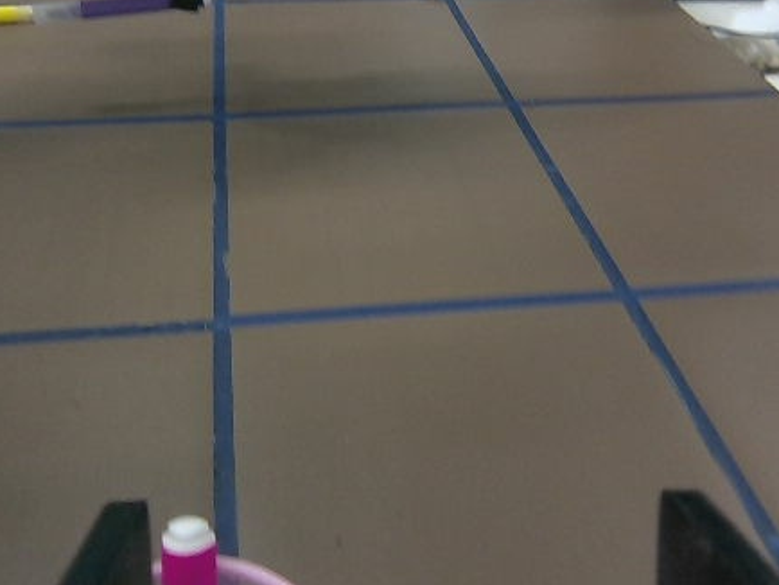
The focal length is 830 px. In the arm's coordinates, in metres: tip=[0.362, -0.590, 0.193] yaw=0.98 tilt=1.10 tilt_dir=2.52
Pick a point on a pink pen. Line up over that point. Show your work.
Pink pen: at (187, 537)
Where the gripper would land: below the image
Offset right in the image ≈ -0.048 m
Offset up in the image ≈ 0.029 m
Image right, in the arm's axes = (cos(yaw), sin(yaw)) = (cos(0.98), sin(0.98)) = (0.557, 0.830)
Image up, in the arm's axes = (-sin(yaw), cos(yaw)) = (-0.830, 0.557)
Move = offset right × image right + offset up × image up = -0.048 × (0.557, 0.830) + 0.029 × (-0.830, 0.557) = (-0.051, -0.024) m
Goal = tip + move = (0.362, -0.590) + (-0.051, -0.024) = (0.311, -0.614) m
Distance to move = √((-0.051)² + (-0.024)²) = 0.056 m
Lined up before the move (within 0.02 m)? 0.056 ≥ 0.02, so no
